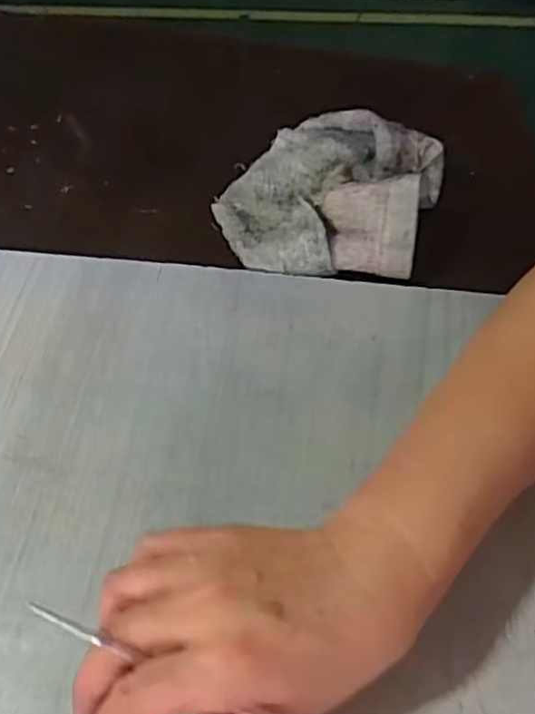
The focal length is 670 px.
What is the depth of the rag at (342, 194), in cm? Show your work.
Edges: (216, 198), (438, 198)
Physical size ≈ 15.6 cm
Size in the image = 438 − 216 = 222 px
Distance from the camera = focal length × physical size / size in the image = 670 × 15.6 / 222 = 47.1 cm
